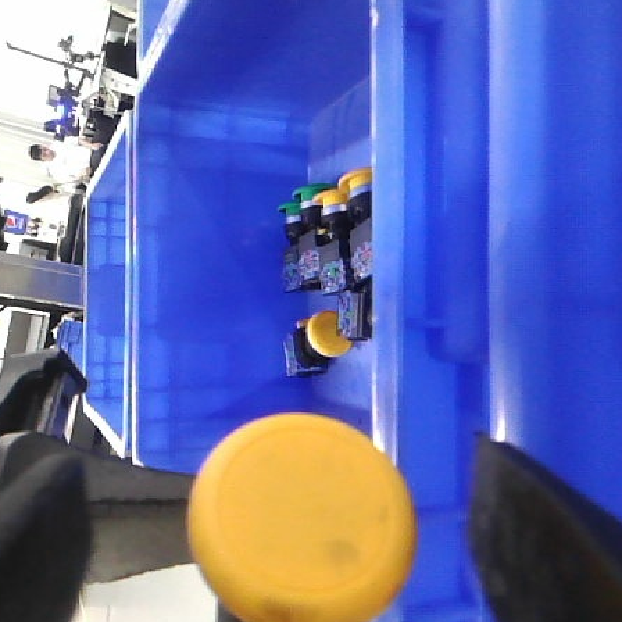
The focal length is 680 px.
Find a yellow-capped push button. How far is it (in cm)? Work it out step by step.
Pixel: (303, 521)
Endpoints: (232, 433), (371, 618)
Span in the image = √((371 - 232)² + (618 - 433)²) = 231 px
Actual span ≈ 3.7 cm
Distance from the camera = focal length × actual span / span in the image = 680 × 3.7 / 231 = 10.9 cm
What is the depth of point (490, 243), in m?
0.153
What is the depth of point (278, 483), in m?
0.113
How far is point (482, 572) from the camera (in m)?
0.113
